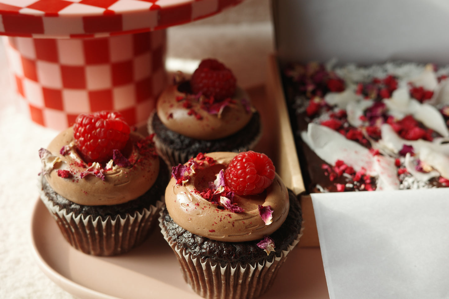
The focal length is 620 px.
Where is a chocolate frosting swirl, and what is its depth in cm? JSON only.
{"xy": [218, 217], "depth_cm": 30.3}
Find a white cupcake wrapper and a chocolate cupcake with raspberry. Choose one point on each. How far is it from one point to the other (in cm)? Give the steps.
White cupcake wrapper: pixel (103, 229), depth: about 33.9 cm
Chocolate cupcake with raspberry: pixel (102, 184), depth: about 32.5 cm
Gap in the image plane: about 2.6 cm
Depth gap = 33.9 - 32.5 = 1.4 cm
Straight-line distance = sqrt(gap in the image plane^2 + depth gap^2) = sqrt(2.6^2 + 1.4^2) = 3.0 cm
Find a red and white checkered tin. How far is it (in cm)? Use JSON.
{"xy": [88, 75], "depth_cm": 40.1}
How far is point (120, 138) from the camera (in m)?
0.335
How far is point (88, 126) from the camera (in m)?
0.330
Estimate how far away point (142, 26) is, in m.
0.321
